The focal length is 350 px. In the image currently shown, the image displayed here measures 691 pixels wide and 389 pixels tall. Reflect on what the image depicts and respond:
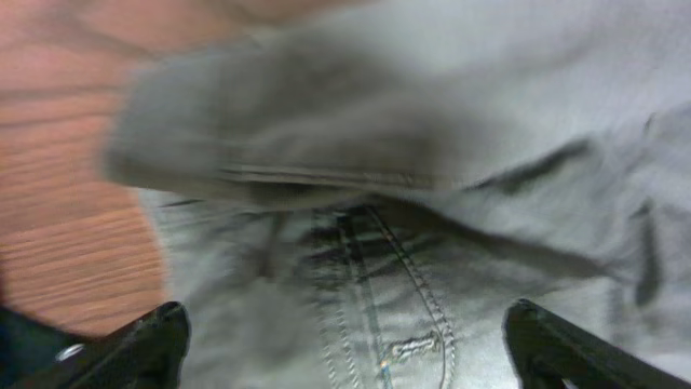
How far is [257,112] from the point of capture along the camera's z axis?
20.4cm

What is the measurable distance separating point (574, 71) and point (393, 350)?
20.1 centimetres

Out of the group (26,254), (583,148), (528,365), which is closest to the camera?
(528,365)

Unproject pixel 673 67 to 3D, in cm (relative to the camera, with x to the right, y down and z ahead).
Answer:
(20.2, -7.9, 21.6)

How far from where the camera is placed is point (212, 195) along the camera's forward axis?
0.647 feet

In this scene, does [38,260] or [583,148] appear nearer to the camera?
[38,260]

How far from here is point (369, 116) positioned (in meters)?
0.208

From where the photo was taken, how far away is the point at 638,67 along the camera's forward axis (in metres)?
0.219

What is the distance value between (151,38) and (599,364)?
0.803 feet

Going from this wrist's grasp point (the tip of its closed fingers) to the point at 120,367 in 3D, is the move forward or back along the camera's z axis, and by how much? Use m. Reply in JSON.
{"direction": "back", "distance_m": 0.027}

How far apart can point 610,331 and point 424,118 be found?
0.167m

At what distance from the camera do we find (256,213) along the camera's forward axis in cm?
19.9

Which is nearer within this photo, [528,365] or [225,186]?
[528,365]

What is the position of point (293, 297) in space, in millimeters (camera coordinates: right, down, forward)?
(-31, 58, 197)

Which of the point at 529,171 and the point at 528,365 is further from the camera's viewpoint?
the point at 529,171

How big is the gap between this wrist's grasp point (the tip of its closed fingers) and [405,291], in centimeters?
11.2

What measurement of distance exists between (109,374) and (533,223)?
0.693 feet

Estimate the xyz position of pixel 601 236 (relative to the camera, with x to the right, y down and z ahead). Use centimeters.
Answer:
(15.4, 2.5, 21.1)

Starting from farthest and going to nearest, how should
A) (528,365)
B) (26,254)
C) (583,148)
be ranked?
(583,148), (26,254), (528,365)

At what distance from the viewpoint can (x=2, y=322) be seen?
179 millimetres

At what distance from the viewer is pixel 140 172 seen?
19.5 cm

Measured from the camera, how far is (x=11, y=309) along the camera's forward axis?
18.3 centimetres

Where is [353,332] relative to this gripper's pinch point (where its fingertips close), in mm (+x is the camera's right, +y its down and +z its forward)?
(4, 43, 100)

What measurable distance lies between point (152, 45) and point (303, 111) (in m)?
0.095

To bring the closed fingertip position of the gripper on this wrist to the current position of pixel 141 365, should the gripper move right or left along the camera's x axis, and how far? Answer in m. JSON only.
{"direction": "left", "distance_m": 0.044}

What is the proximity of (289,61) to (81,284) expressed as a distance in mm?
170

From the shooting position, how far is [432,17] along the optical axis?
20.8 cm
